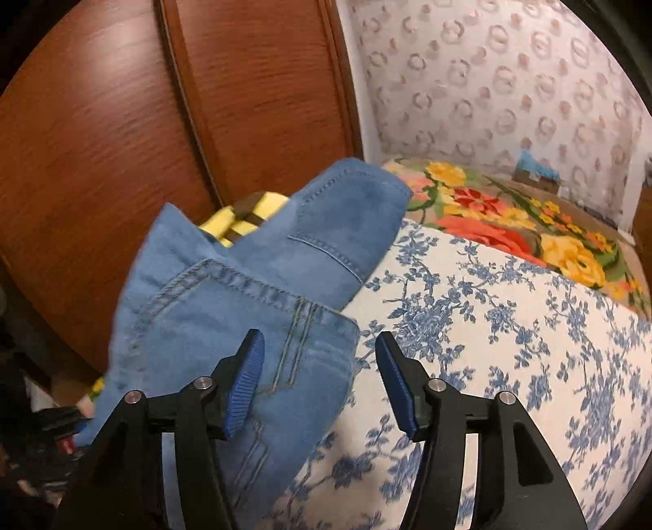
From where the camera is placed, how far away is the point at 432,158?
1723mm

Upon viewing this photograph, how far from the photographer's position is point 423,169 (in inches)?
42.17

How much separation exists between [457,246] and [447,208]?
0.666 meters

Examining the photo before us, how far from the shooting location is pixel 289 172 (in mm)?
896

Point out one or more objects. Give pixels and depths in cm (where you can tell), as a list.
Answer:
- wooden wardrobe (122, 122)
- blue-flowered cover (509, 326): 18.6 cm

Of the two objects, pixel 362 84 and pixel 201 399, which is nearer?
pixel 201 399

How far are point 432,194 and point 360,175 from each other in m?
0.739

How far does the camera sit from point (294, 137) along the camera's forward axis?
33.58 inches

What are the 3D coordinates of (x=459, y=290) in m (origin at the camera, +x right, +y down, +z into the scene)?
(0.147, 0.022, 0.232)

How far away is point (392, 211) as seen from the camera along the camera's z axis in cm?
29.3

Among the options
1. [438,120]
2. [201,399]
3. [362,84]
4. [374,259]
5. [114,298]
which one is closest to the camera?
[201,399]

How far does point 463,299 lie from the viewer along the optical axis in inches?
8.80

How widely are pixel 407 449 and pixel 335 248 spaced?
0.196 meters

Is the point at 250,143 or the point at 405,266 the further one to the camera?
the point at 250,143

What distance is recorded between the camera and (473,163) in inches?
59.40

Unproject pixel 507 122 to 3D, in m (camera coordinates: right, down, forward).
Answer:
(1.293, -1.014, 1.123)

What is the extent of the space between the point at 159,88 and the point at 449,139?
1849mm

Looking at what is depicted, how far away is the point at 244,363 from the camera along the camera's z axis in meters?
0.087
